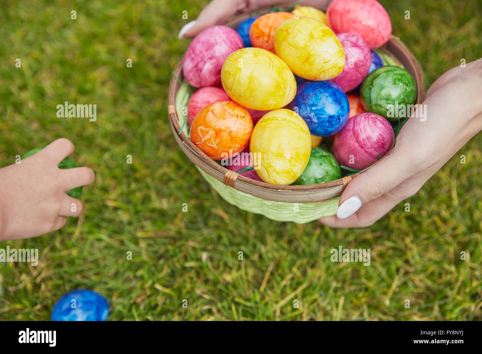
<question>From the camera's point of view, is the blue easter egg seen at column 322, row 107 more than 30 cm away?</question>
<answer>yes</answer>
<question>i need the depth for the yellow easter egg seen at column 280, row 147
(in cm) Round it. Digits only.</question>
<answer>37</answer>
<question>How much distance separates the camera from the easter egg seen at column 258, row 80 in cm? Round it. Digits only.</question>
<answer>38</answer>
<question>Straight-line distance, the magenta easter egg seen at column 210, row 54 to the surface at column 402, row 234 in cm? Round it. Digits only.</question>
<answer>25</answer>
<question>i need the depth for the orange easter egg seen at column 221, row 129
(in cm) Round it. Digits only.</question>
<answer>38</answer>
